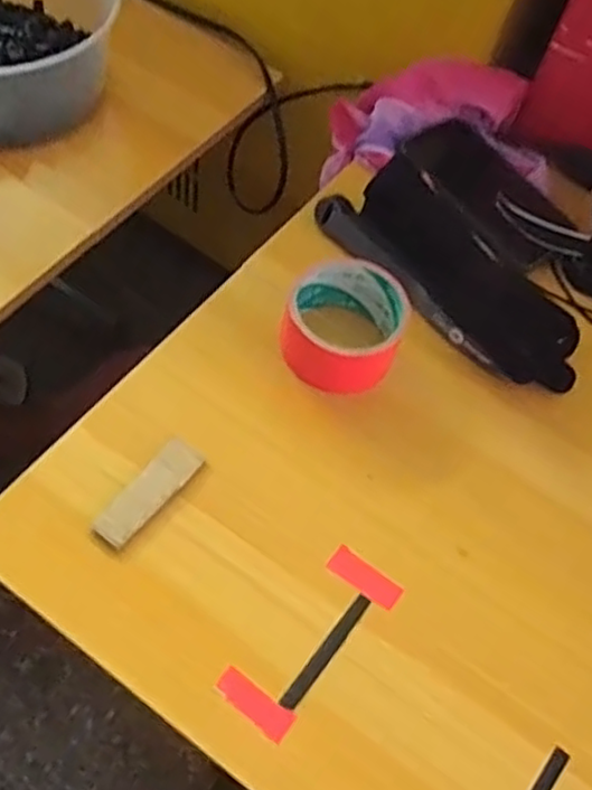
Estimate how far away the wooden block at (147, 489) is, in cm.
46.6
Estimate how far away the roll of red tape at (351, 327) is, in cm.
51.7
